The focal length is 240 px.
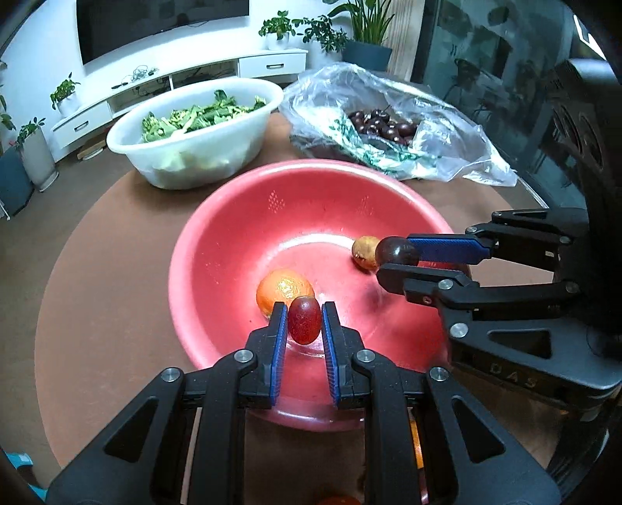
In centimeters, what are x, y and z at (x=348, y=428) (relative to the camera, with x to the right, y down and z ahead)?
(2.0, 7.9, 8.3)

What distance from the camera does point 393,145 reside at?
232mm

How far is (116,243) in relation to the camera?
204 mm

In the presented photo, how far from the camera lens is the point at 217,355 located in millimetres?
103

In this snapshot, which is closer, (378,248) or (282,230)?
(378,248)

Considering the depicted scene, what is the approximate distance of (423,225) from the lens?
6.69 inches

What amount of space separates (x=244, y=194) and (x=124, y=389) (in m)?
0.185

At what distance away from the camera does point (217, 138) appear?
201 millimetres

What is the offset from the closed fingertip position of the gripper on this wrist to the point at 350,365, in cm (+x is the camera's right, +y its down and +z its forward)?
(1.6, 0.5, -5.6)

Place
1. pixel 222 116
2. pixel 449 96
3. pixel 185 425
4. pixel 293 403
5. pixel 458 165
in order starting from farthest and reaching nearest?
pixel 449 96
pixel 222 116
pixel 458 165
pixel 293 403
pixel 185 425

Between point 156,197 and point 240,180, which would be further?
point 156,197

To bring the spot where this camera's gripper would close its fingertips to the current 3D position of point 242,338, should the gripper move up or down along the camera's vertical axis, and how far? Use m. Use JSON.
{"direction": "down", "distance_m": 0.022}

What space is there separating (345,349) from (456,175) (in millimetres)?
252

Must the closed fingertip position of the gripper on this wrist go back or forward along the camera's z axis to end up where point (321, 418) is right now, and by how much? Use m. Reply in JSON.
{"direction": "back", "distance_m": 0.046}

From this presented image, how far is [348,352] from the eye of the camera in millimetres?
81

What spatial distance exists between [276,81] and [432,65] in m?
1.633

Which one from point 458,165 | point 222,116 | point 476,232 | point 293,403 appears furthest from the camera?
point 222,116

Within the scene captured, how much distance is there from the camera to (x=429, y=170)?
0.233 m

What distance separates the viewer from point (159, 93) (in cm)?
125.3

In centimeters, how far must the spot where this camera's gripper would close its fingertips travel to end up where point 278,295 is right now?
2.1

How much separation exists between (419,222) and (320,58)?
6.389ft

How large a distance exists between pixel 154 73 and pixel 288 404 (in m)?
2.013

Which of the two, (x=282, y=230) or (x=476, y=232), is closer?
(x=476, y=232)

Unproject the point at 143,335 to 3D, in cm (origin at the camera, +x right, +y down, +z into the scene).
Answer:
(-12.8, 6.9, 15.2)

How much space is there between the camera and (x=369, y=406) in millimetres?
61

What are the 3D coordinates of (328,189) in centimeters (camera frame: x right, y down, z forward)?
(2.1, -5.2, 20.2)

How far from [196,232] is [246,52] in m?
1.881
